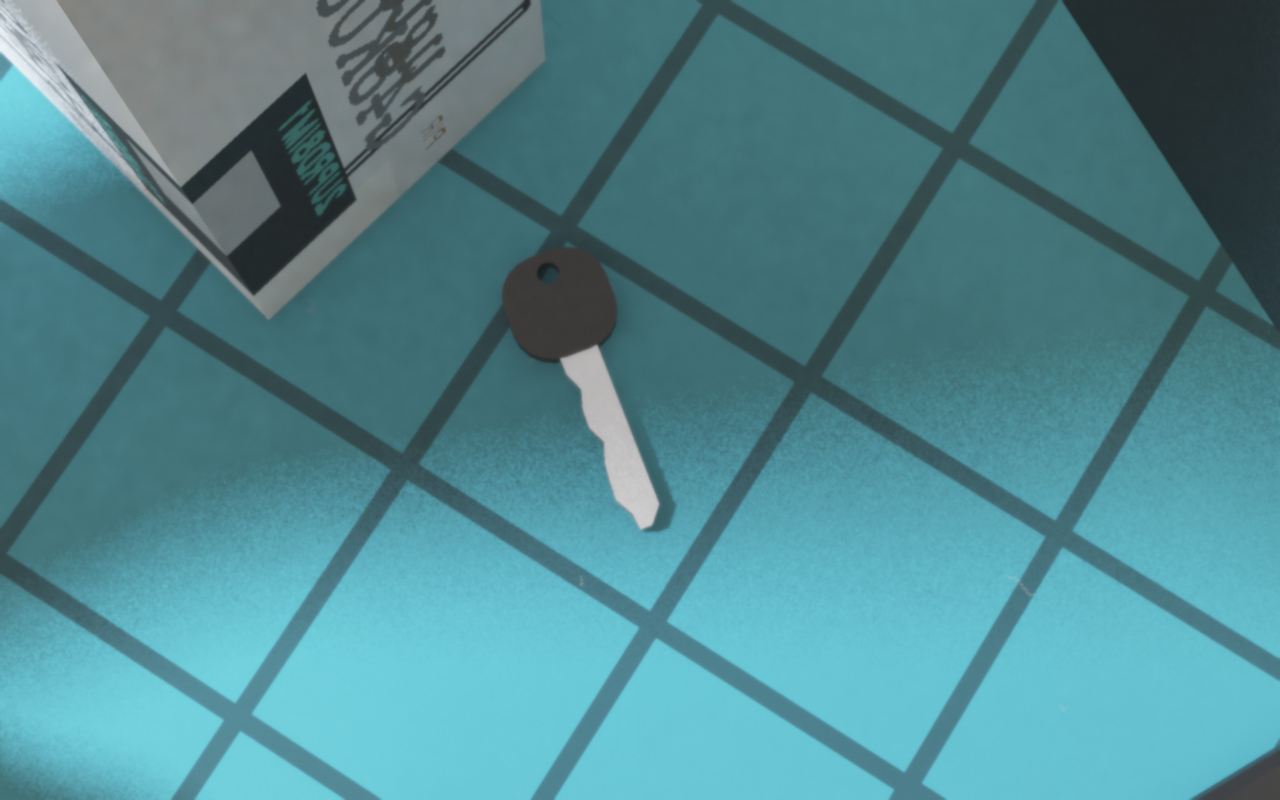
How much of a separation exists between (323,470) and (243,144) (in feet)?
0.273

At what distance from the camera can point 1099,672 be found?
1.205ft

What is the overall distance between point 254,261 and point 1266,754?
7.52 inches

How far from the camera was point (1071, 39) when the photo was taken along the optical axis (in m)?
0.391

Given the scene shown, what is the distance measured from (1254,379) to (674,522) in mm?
108

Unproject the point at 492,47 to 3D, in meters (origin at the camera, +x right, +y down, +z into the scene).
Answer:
(-0.025, -0.060, 0.360)

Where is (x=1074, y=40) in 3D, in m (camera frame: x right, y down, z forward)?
(0.081, -0.067, 0.391)

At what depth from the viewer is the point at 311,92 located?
1.022 ft

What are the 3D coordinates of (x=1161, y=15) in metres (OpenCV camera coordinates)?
(0.067, -0.049, 0.269)

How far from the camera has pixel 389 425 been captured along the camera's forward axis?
0.375 m

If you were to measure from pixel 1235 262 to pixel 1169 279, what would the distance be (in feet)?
0.313

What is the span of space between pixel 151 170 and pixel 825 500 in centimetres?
13.1

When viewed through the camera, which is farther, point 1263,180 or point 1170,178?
point 1170,178

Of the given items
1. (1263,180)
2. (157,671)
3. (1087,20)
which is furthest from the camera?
(157,671)

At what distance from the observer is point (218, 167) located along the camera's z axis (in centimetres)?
30.6

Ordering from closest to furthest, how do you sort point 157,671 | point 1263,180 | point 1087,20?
point 1263,180 < point 1087,20 < point 157,671

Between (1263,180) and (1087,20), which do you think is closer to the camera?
(1263,180)

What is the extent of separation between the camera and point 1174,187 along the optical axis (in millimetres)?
386

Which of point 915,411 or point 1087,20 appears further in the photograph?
point 915,411

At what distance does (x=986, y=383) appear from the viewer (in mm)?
378

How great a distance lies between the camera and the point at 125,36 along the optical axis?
0.252 m

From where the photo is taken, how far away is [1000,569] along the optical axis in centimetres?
37.1

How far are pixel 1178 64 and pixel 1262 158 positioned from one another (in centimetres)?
1.8
